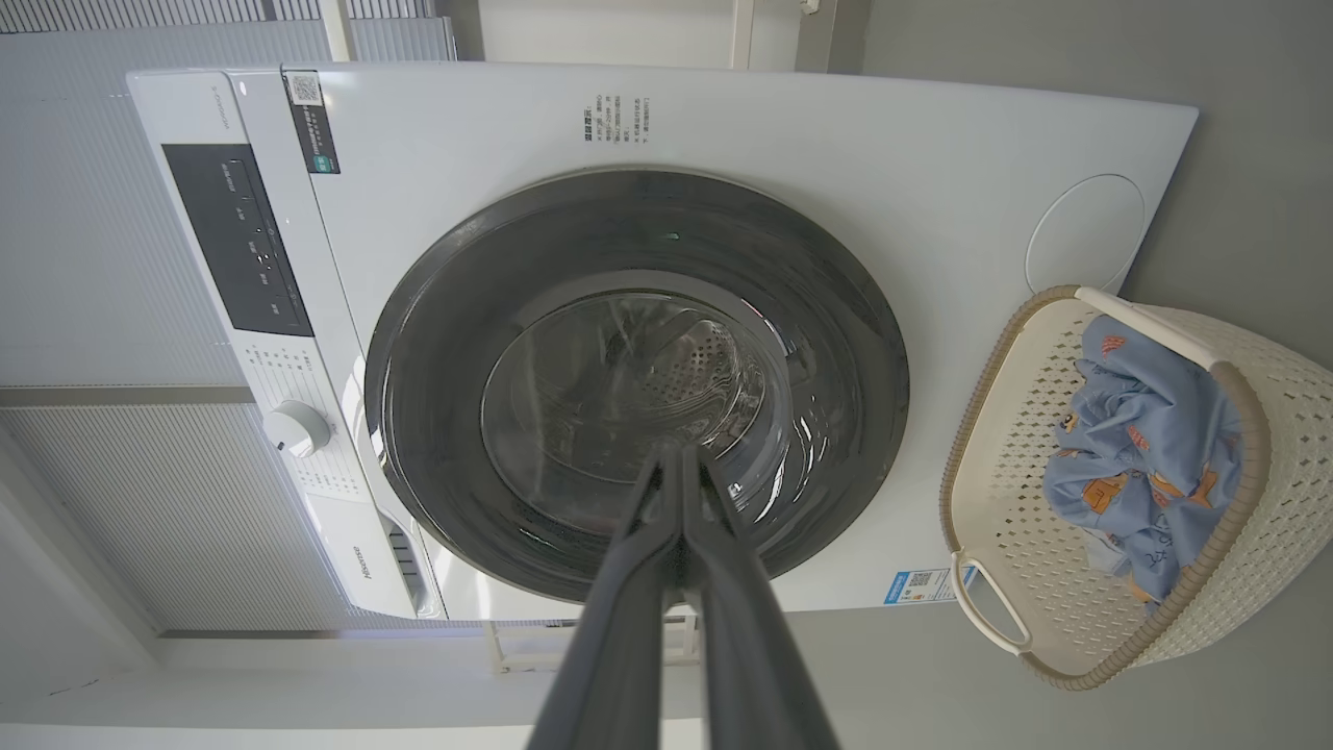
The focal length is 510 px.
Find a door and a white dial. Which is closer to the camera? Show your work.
Door: pixel (437, 311), depth ≈ 36.8 cm
White dial: pixel (297, 427), depth ≈ 44.8 cm
Compare the depths: 36.8 < 44.8
Closer: door
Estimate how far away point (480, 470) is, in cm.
48.5
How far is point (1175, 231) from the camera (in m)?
0.409
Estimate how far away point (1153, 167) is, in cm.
38.1
